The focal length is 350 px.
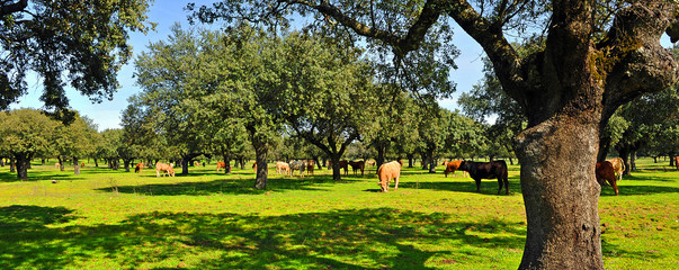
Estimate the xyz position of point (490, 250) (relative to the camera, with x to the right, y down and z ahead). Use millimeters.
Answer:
(3547, 2714, 8227)

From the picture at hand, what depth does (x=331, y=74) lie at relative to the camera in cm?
2361

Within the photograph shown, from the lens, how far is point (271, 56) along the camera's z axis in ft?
77.3

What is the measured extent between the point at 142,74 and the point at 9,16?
2284 cm

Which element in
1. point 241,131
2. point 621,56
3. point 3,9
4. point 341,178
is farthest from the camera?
point 341,178

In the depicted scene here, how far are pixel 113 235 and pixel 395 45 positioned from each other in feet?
31.7

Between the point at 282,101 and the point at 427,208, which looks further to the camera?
the point at 282,101

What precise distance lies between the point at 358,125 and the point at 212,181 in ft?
54.7

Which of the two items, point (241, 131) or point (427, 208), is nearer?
point (427, 208)

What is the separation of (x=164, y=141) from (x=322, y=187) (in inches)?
691

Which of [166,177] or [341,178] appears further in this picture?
[166,177]

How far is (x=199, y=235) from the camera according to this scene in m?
9.82

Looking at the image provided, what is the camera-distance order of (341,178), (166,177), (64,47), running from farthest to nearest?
1. (166,177)
2. (341,178)
3. (64,47)

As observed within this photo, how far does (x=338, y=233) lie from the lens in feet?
33.7

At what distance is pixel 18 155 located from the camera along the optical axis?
132ft

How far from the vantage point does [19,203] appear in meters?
18.2

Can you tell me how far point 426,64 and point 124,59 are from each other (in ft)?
38.3

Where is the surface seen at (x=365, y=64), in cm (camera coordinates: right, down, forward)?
(85, -231, 1149)

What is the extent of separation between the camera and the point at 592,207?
531 cm

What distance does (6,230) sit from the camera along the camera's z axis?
36.0 feet

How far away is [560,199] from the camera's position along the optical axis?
17.0 feet

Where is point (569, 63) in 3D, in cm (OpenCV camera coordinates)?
(329, -102, 502)

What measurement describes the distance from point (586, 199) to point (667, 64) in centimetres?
227
